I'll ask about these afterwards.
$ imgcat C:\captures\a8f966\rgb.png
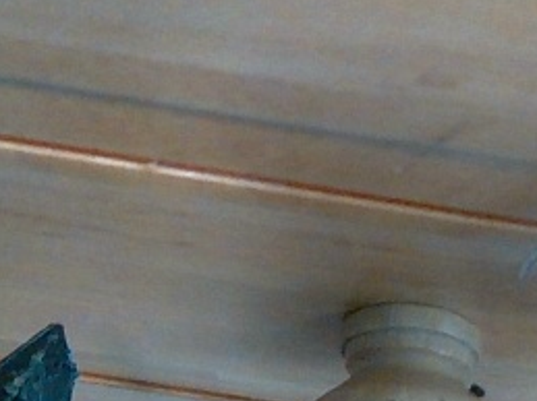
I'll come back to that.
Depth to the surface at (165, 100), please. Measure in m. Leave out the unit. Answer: 0.073
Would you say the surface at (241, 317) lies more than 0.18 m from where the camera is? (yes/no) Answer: no
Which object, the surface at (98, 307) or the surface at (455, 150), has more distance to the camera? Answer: surface at (98, 307)
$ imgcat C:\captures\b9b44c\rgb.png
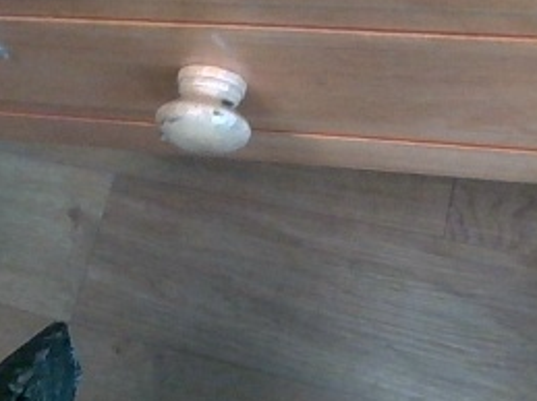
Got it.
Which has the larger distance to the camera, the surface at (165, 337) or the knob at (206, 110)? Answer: surface at (165, 337)
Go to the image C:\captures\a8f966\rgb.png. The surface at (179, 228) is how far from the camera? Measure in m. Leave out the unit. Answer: 0.092
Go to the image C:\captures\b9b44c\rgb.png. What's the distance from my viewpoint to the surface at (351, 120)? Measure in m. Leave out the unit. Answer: 0.234
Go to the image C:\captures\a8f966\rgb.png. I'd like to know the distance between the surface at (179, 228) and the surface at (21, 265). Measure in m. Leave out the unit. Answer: 0.024
